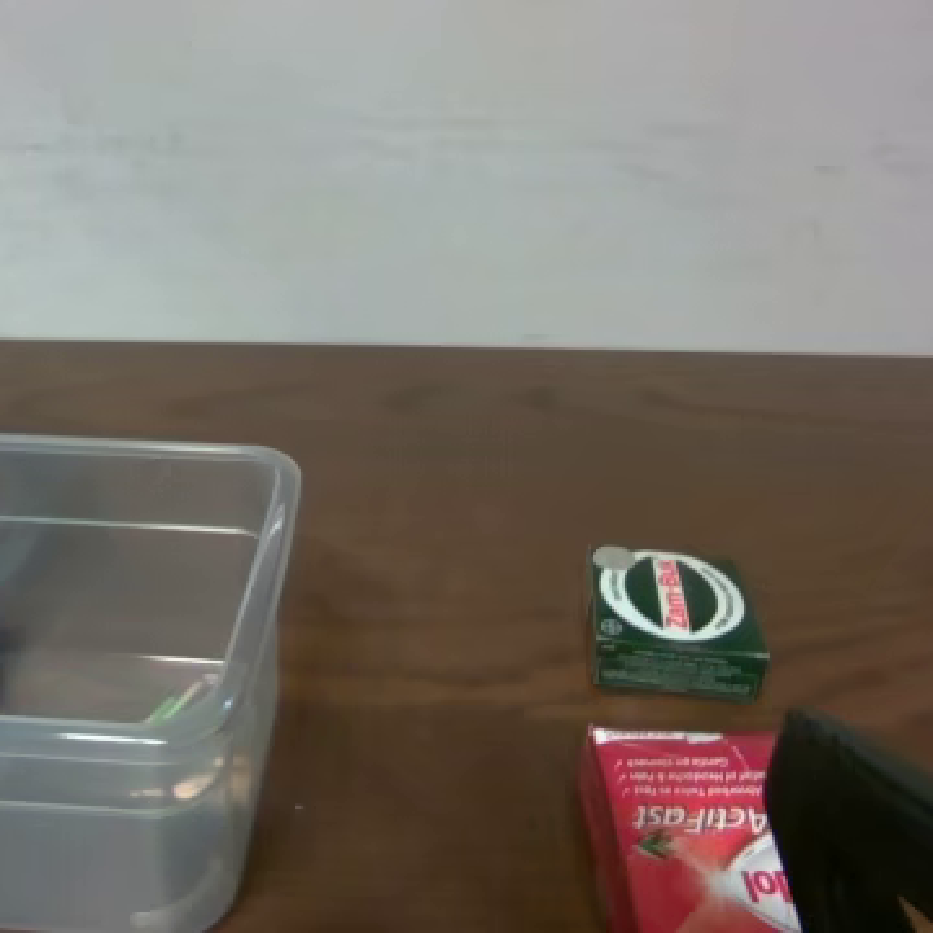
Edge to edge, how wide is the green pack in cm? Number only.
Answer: 6.2
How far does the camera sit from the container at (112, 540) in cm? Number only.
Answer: 31.2
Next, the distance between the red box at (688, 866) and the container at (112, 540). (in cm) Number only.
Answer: 21.5
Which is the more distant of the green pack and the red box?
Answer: green pack
